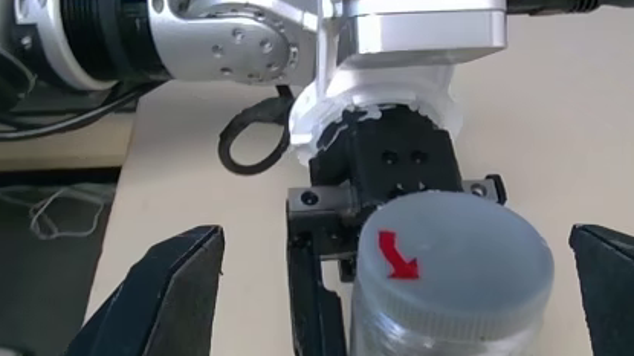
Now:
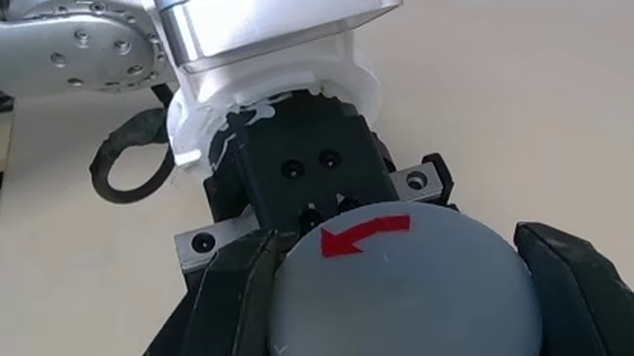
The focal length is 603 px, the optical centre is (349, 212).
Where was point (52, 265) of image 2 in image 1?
[160, 226]
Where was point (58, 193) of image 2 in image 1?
[169, 169]
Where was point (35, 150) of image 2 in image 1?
[155, 133]
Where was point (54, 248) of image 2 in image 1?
[163, 213]
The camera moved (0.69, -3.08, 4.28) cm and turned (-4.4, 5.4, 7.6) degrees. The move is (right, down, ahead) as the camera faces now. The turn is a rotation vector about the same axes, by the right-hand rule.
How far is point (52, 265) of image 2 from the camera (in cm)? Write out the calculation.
In image 1: (160, 226)
Lens distortion: small
With the camera's turn undone = (160, 226) rotated by (4.4, -5.4, -7.6) degrees = (96, 209)
Shift in y = 209 − 265 = -56 px
Pixels from centre = 209 − 212 = -3 px
Depth = (focal length × move down − pixels from centre × move ahead) / shift = (603 × (-3.08) − (-3) × 4.28) / (-56) = (-1857.24 − (-12.84)) / (-56) = -1844.4 / (-56) = 32.9 cm
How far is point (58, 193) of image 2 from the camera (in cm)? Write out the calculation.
In image 1: (169, 169)
Lens distortion: small
With the camera's turn undone = (169, 169) rotated by (4.4, -5.4, -7.6) degrees = (96, 149)
Shift in y = 149 − 193 = -44 px
Pixels from centre = 149 − 212 = -63 px
Depth = (focal length × move down − pixels from centre × move ahead) / shift = (603 × (-3.08) − (-63) × 4.28) / (-44) = (-1857.24 − (-269.64)) / (-44) = -1587.6 / (-44) = 36.1 cm
